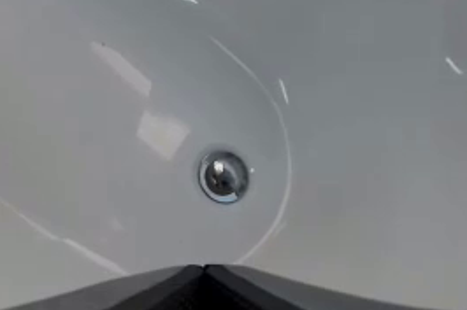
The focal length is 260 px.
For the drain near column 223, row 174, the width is 6.7cm.
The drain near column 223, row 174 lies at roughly 34.6cm from the camera.
